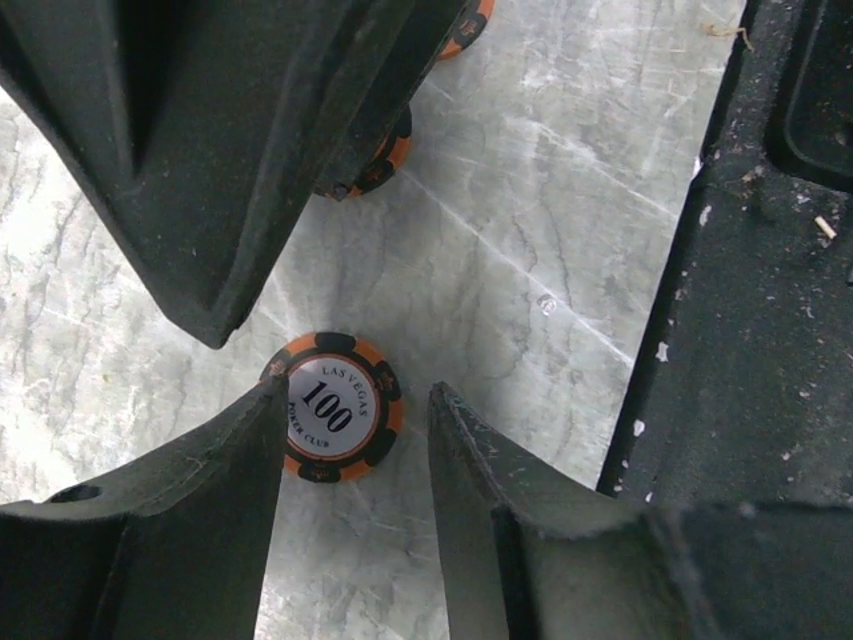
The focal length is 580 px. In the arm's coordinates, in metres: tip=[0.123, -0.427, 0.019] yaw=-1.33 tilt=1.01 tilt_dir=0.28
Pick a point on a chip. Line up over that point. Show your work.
Chip: at (347, 406)
Where the gripper would land: (357, 391)
Offset right in the picture ≈ -0.003 m
Offset up in the picture ≈ -0.004 m
Picture right, in the arm's axes = (cos(yaw), sin(yaw)) = (cos(-1.33), sin(-1.33)) = (0.238, -0.971)
Picture up, in the arm's axes = (-sin(yaw), cos(yaw)) = (0.971, 0.238)
Move = offset right · picture right + offset up · picture up = -0.003 · (0.238, -0.971) + (-0.004) · (0.971, 0.238) = (-0.005, 0.002) m
New position = tip + move = (0.123, -0.427) + (-0.005, 0.002) = (0.118, -0.425) m
Distance to move = √((-0.005)² + 0.002²) = 0.005 m
Lined up to begin with (within 0.02 m)? 0.005 < 0.02, so yes
